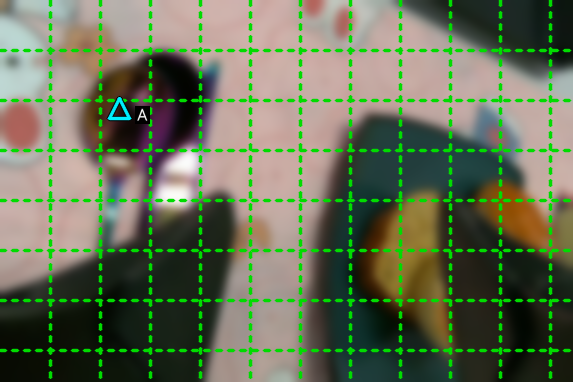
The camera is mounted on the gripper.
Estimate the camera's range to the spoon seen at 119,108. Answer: Somewhere near 224 millimetres.
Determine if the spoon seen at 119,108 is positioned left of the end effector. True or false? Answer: true
